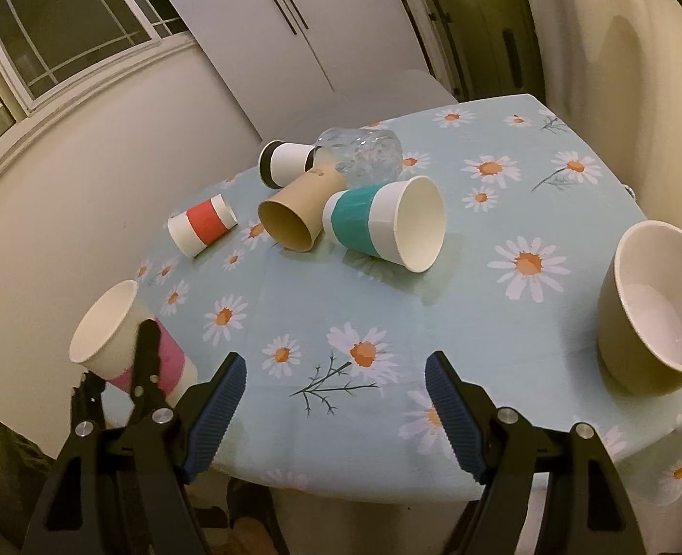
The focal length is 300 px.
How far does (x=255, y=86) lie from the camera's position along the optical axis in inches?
50.52

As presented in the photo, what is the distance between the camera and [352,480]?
16.1 cm

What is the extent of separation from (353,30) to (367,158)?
1.270 m

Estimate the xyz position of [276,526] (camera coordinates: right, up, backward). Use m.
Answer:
(-0.138, -0.549, -0.471)

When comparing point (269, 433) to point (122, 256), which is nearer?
point (269, 433)

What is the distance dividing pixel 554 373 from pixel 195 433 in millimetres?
197

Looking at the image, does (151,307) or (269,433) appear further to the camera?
(151,307)

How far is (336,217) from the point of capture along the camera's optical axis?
0.250 meters

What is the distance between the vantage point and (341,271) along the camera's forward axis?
0.917 feet

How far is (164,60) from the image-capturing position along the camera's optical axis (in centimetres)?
88.4

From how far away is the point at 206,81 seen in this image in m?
1.160

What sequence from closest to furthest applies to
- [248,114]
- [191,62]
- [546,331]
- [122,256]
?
[546,331], [122,256], [191,62], [248,114]

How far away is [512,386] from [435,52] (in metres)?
1.372

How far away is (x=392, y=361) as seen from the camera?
205 millimetres

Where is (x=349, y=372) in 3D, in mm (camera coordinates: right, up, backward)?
(7, -70, -213)

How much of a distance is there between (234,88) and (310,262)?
150.5cm

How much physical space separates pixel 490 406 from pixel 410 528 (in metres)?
0.545

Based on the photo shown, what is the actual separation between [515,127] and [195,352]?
489 mm

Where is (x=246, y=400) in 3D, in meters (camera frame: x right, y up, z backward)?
(-0.081, -0.106, -0.231)

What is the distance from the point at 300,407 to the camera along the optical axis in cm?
20.9

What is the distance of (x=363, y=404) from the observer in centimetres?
19.3

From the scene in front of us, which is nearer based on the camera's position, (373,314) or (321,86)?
(373,314)

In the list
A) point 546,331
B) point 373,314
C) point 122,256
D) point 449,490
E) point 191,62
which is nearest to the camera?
point 449,490
